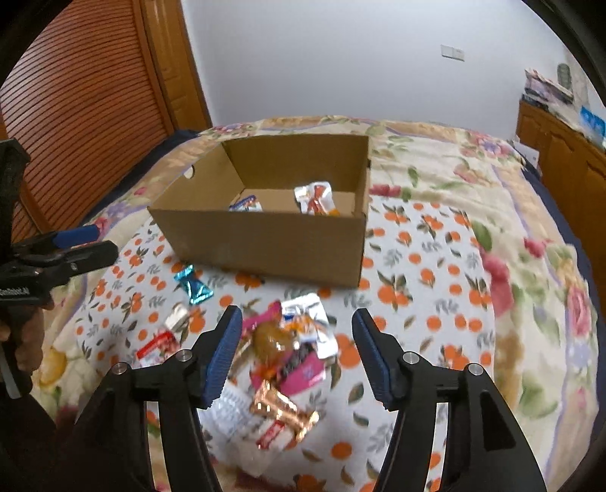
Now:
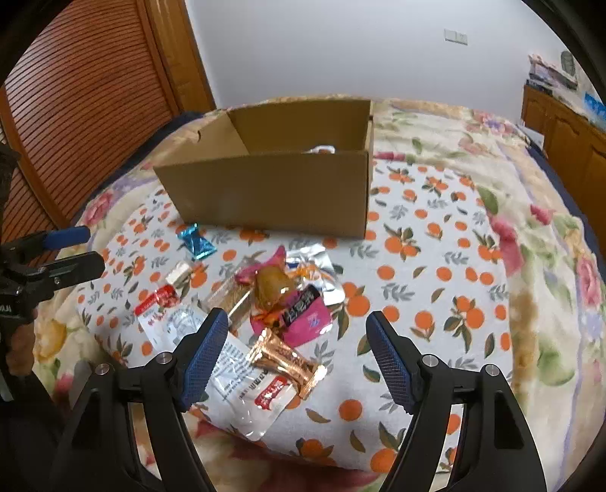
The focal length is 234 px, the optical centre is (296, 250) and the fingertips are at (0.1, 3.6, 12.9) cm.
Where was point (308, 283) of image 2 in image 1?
[303, 339]
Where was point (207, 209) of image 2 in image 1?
[203, 252]
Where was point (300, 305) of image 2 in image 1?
[295, 360]
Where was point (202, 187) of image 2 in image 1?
[197, 234]
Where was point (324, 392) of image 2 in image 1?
[317, 435]
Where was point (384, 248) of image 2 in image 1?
[377, 298]
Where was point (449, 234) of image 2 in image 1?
[442, 280]
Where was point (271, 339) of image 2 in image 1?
[269, 390]
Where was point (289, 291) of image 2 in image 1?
[285, 350]
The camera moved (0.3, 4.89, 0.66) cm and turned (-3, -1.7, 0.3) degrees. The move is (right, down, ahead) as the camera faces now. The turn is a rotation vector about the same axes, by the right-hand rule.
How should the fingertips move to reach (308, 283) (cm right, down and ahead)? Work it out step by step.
Match in image 1: (303, 339)
Lens distortion: too large to triangulate
Estimated depth ≈ 24.5 cm
Right of the camera = (x - centre x) × depth / focal length = (308 - 296) × 24.5 / 234 = 1.3 cm
Down from the camera = (y - centre y) × depth / focal length = (283 - 250) × 24.5 / 234 = 3.5 cm
From the fingertips = (right, down, depth) - fingertips = (1.3, 3.5, 24.5) - (0.1, 3.6, 12.9) = (1.2, -0.1, 11.6) cm
Between the fingers? no
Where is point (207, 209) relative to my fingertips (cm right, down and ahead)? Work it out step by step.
Match in image 1: (203, 252)
Lens distortion: too large to triangulate
Estimated depth ≈ 33.5 cm
Right of the camera ≈ -13.6 cm
Down from the camera ≈ -6.4 cm
From the fingertips = (right, down, depth) - fingertips = (-13.6, -6.4, 33.5) - (0.1, 3.6, 12.9) = (-13.7, -10.0, 20.6) cm
Between the fingers? no
